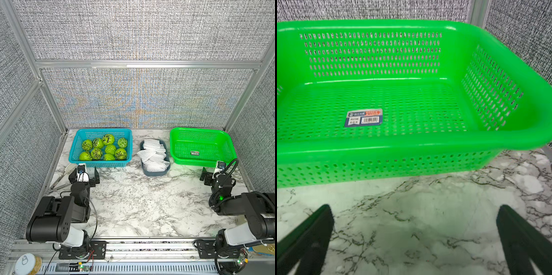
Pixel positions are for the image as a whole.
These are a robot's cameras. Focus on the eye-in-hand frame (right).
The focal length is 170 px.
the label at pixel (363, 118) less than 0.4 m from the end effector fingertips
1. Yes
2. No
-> 1
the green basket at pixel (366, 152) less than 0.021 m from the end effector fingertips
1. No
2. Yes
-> 1
